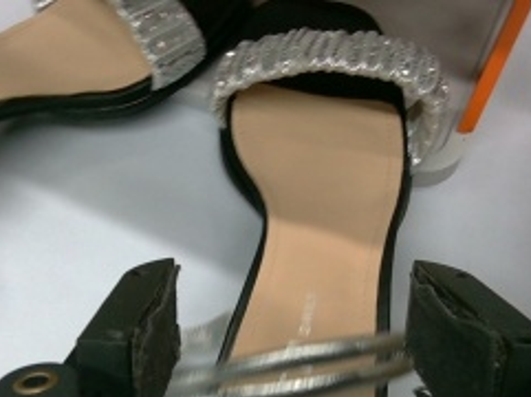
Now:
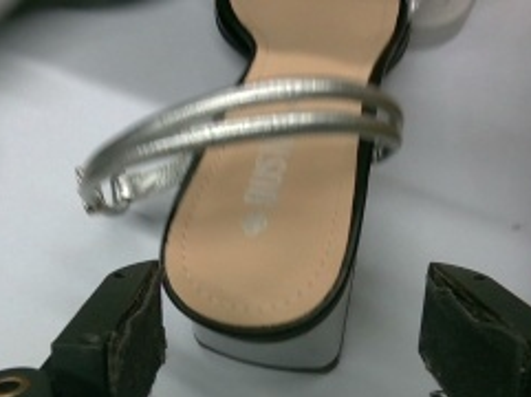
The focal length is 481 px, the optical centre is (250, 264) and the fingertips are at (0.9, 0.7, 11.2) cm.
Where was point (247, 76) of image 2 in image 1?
[261, 249]
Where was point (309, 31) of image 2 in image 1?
[318, 195]
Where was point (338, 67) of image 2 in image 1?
[351, 248]
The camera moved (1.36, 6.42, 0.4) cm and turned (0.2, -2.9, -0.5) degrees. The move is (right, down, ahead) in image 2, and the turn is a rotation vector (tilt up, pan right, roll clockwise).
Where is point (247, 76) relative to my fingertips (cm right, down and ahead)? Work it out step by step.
Same point in image 1: (261, 249)
Lens distortion: small
Without the rotation = (261, 249) rotated by (-0.2, 2.9, 0.5) degrees = (286, 251)
Shift in y = 251 - 76 = 175 px
Pixels from centre = 251 - 264 = -13 px
Depth = (focal length * move down - pixels from centre * move ahead) / shift = (481 * 6.42 - (-13) * 0.4) / 175 = (3088.02 - (-5.2)) / 175 = 3093.22 / 175 = 17.7 cm
Right of the camera = (x - centre x) * depth / focal length = (247 - 250) * 17.7 / 481 = -0.1 cm
Down from the camera = (y - centre y) * depth / focal length = (76 - 264) * 17.7 / 481 = -6.9 cm
Offset = (right, down, depth) - fingertips = (-0.1, -6.9, 17.7) - (0.9, 0.7, 11.2) = (-1.0, -7.6, 6.5) cm
Between the fingers? no
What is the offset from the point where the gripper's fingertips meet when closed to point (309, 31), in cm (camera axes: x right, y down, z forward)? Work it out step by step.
Same point in image 1: (318, 195)
Lens distortion: small
Without the rotation = (318, 195) rotated by (-0.2, 2.9, 0.5) degrees = (344, 197)
Shift in y = 197 - 31 = 166 px
Pixels from centre = 197 - 264 = -67 px
Depth = (focal length * move down - pixels from centre * move ahead) / shift = (481 * 6.42 - (-67) * 0.4) / 166 = (3088.02 - (-26.8)) / 166 = 3114.82 / 166 = 18.8 cm
Right of the camera = (x - centre x) * depth / focal length = (309 - 250) * 18.8 / 481 = 2.3 cm
Down from the camera = (y - centre y) * depth / focal length = (31 - 264) * 18.8 / 481 = -9.1 cm
Offset = (right, down, depth) - fingertips = (2.3, -9.1, 18.8) - (0.9, 0.7, 11.2) = (1.4, -9.8, 7.6) cm
Between the fingers? no
